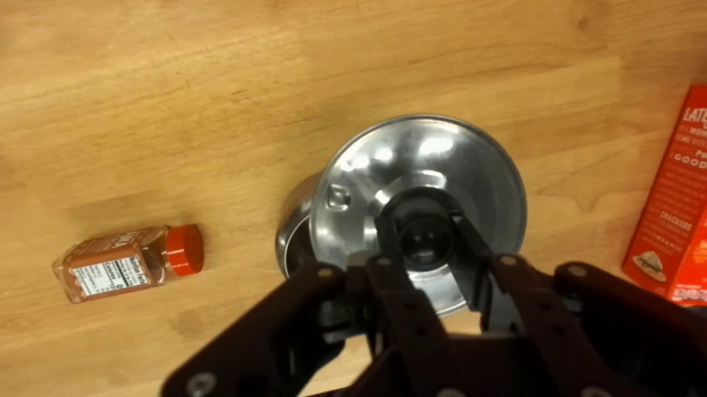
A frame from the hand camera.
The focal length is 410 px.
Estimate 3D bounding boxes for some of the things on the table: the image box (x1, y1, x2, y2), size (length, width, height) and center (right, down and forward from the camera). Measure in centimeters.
spice bottle: [52, 224, 204, 303], [10.7, 4.3, 4.4], [-18.6, 4.8, 34.9] cm

